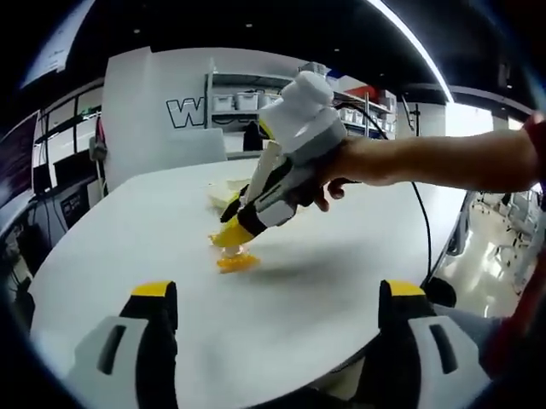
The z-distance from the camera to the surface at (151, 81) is 65.9 inches.
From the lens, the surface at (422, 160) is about 5.4 inches away.
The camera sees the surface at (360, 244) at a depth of 10.2 inches.
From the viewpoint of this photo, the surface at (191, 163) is 46.7 inches away.
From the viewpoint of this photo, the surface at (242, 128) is 104.0 inches away.
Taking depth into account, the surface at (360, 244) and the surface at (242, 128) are 109.6 inches apart.
